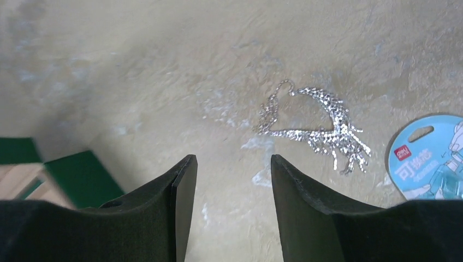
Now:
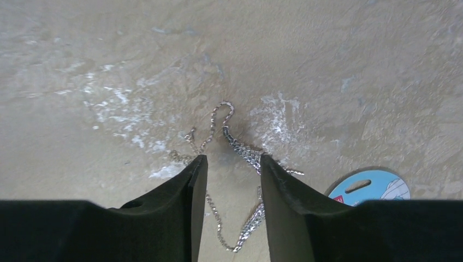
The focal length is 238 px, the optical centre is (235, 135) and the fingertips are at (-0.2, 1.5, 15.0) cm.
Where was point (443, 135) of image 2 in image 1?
out of view
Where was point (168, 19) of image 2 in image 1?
[240, 38]
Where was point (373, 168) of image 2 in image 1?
[431, 114]
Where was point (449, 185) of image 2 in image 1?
out of view
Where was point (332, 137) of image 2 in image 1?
[380, 94]
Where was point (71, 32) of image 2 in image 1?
[188, 61]
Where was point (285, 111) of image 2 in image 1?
[332, 80]
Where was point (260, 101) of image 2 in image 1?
[310, 76]
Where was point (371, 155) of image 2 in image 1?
[425, 103]
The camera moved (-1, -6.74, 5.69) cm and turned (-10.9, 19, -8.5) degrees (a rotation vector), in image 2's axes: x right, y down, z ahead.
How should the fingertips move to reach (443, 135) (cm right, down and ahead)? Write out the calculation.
Match in image 1: out of view, so can't triangulate
Depth by eye ≈ 18.6 cm
Right of the camera = (x - centre x) × depth / focal length = (443 - 235) × 18.6 / 238 = 16.3 cm
Down from the camera = (y - centre y) × depth / focal length = (135 - 135) × 18.6 / 238 = 0.0 cm
From the fingertips = (right, down, depth) - fingertips = (16.3, 0.0, 18.6) - (-0.2, 1.5, 15.0) = (16.5, -1.5, 3.6) cm
Between the fingers? no
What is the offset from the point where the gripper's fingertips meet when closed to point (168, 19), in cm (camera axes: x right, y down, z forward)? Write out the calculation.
Match in image 1: (240, 38)
Lens distortion: small
With the camera's turn undone = (240, 38) rotated by (10.9, -19, 8.5) degrees = (175, -30)
Disparity in y = -30 - 19 = -49 px
Pixels from centre = -30 - 135 = -165 px
Depth = (focal length × move down - pixels from centre × move ahead) / disparity = (238 × (-6.74) - (-165) × 5.69) / (-49) = (-1604.12 - (-938.85)) / (-49) = -665.27 / (-49) = 13.6 cm
Right of the camera = (x - centre x) × depth / focal length = (168 - 235) × 13.6 / 238 = -3.8 cm
Down from the camera = (y - centre y) × depth / focal length = (19 - 135) × 13.6 / 238 = -6.6 cm
From the fingertips = (right, down, depth) - fingertips = (-3.8, -6.6, 13.6) - (-0.2, 1.5, 15.0) = (-3.6, -8.1, -1.4) cm
Between the fingers? no
